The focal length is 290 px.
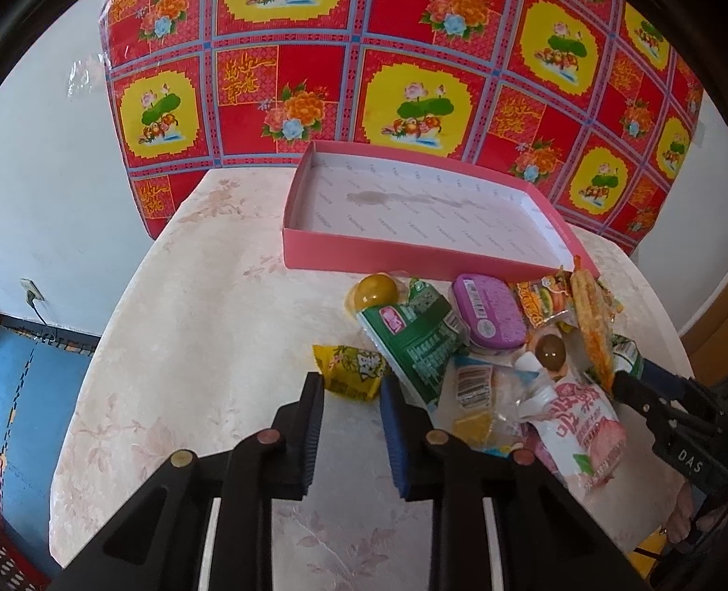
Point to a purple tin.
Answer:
(490, 311)

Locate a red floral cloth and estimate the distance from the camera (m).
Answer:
(408, 81), 0.228 m

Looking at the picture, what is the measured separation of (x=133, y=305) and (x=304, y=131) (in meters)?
0.239

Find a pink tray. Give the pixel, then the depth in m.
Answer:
(408, 257), 0.190 m

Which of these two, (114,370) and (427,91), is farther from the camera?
(427,91)

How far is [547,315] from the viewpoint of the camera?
174 millimetres

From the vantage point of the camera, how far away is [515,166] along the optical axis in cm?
30.6

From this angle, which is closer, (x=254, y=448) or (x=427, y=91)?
(x=254, y=448)

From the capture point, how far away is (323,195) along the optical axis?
0.269 m

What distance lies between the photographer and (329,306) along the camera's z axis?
0.177 meters

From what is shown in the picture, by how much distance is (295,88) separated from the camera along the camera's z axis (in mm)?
227

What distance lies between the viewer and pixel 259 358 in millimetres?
146

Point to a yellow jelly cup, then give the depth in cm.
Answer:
[375,290], 17.0 cm

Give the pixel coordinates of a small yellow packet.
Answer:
(349, 370)

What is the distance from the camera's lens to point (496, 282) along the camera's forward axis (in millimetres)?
192

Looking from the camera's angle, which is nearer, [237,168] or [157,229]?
[237,168]

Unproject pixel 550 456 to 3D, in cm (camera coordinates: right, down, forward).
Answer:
(9.7, 8.1, 10.8)

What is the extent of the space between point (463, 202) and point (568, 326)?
0.182 metres

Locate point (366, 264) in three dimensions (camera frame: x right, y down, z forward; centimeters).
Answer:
(0.1, -2.1, 19.6)

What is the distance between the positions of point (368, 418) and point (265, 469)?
76 mm

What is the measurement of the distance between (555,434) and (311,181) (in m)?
0.292

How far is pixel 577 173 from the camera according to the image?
11.72 inches
